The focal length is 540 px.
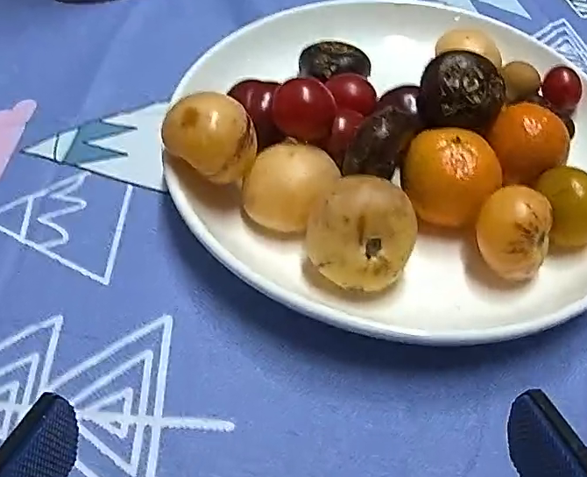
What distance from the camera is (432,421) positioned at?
7.80 inches

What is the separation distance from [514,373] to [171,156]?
0.181 meters

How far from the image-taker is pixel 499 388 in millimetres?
206

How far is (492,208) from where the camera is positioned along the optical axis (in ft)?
0.703

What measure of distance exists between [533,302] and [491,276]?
24mm

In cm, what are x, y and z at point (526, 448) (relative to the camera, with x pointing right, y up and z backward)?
(5.0, -4.5, -10.1)

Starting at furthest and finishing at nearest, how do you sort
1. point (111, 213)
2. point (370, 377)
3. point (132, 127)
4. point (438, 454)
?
point (132, 127), point (111, 213), point (370, 377), point (438, 454)

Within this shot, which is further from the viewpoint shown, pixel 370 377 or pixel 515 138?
pixel 515 138

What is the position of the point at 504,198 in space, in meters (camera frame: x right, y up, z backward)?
(0.088, 0.017, -0.213)

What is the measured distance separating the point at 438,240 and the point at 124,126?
0.199m

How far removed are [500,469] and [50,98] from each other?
0.350m

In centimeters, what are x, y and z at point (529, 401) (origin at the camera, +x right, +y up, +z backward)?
(4.9, -3.4, -10.2)

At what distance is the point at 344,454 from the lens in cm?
19.1

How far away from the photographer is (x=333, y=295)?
22.4 centimetres

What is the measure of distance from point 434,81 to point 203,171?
11.6 cm

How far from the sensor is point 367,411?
0.662ft

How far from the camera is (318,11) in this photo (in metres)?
0.337

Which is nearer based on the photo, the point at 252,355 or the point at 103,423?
the point at 103,423

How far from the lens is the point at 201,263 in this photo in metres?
0.249

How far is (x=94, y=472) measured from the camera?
0.603ft

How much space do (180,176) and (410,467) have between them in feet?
0.517

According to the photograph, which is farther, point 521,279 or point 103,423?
point 521,279

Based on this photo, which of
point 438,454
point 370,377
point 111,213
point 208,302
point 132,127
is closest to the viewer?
point 438,454
